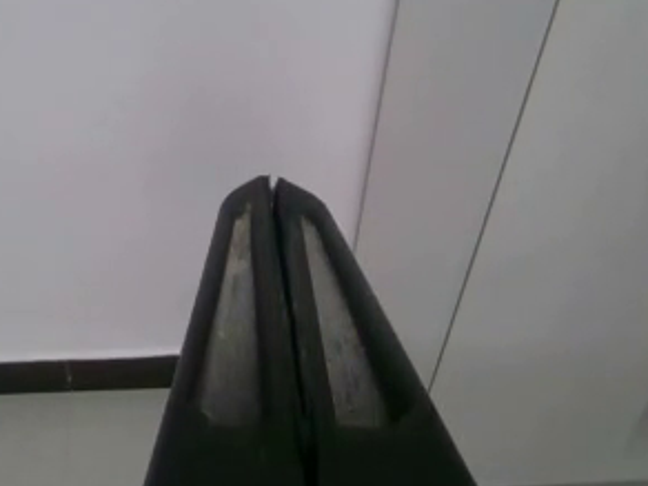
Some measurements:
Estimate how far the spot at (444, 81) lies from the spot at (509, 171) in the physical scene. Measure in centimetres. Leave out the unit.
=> 12.3
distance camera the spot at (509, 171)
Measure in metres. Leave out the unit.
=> 0.494
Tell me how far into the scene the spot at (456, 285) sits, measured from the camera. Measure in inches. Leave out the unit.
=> 22.8
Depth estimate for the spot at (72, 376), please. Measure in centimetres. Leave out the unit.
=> 91.5
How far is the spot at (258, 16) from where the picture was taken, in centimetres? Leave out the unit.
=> 66.6
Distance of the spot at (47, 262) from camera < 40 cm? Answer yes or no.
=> No
